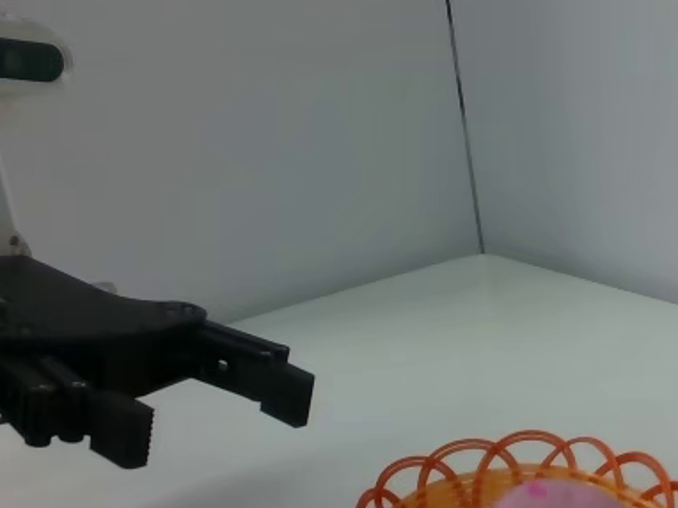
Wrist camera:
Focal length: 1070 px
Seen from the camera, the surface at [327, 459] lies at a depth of 60 cm.
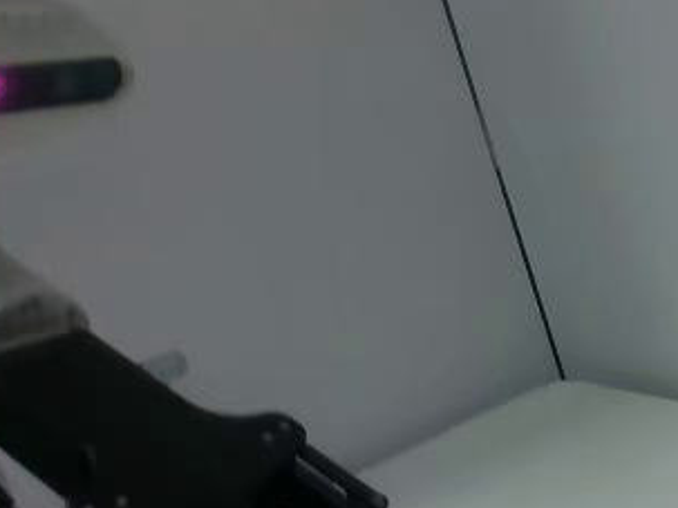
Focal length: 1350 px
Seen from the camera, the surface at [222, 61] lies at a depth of 93 cm.
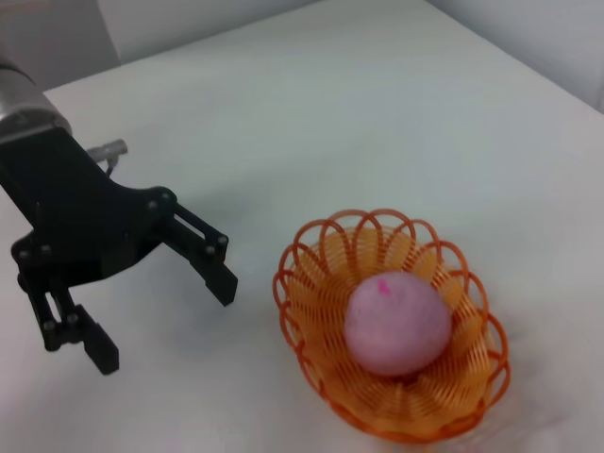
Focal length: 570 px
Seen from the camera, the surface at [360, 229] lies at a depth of 43 cm.
